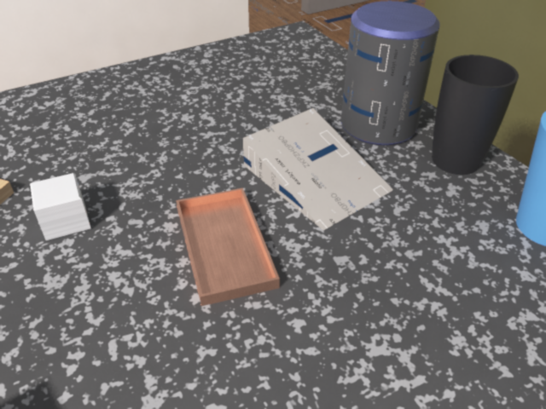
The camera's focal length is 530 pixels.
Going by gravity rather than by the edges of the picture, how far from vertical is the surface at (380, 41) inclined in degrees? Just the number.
1
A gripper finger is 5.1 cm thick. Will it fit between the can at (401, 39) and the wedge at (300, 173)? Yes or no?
No
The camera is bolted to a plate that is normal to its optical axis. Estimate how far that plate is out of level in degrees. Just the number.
49
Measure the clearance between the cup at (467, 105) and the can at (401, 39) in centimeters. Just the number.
1.8
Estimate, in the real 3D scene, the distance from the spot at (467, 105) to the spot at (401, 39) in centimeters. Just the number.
7.4
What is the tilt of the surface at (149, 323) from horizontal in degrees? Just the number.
0
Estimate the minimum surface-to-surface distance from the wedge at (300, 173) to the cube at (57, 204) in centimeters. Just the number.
13.8
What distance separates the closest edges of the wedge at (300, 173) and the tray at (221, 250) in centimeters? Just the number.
2.6
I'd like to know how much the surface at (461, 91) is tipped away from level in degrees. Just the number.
90
